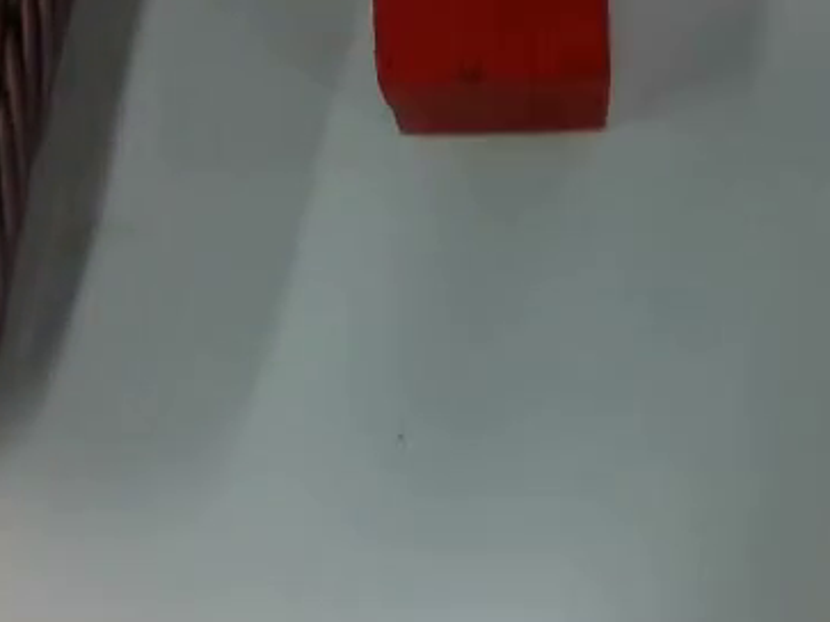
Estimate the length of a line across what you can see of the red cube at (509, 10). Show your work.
Real size ~ 4.7 cm
Opposite edges: (373, 10), (607, 10)
Size in pixels = 607 - 373 = 234 px
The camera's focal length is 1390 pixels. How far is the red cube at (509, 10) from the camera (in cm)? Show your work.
Depth = focal length * real size / size in pixels = 1390 * 4.7 / 234 = 27.9 cm
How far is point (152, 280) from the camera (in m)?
0.334
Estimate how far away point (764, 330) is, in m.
0.328
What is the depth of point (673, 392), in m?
0.329
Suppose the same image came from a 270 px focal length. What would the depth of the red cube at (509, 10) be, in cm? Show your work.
Depth = focal length * real size / size in pixels = 270 * 4.7 / 234 = 5.4 cm
